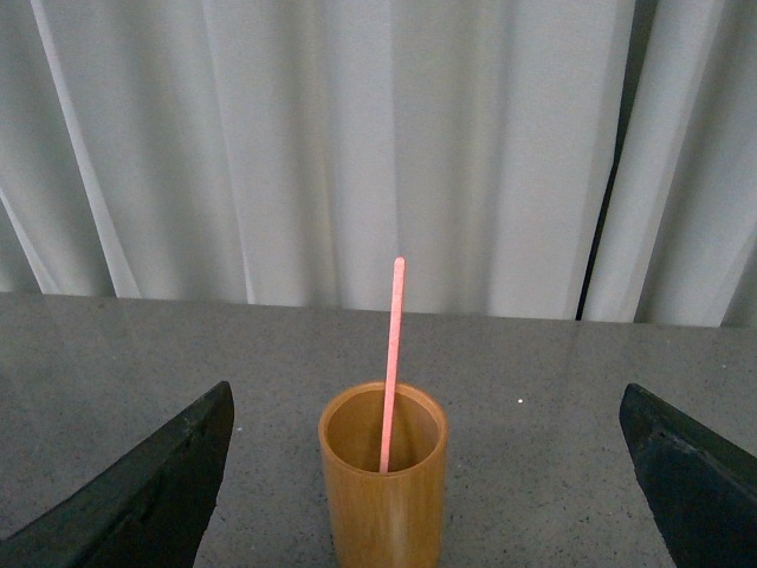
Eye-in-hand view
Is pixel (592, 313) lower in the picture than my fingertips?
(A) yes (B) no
(B)
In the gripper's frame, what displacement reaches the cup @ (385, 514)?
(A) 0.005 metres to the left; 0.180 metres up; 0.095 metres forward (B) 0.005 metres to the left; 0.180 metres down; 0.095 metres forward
(B)
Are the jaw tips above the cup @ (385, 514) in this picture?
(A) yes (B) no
(A)
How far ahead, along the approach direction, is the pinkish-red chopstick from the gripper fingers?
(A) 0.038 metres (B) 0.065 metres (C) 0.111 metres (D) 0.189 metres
(D)
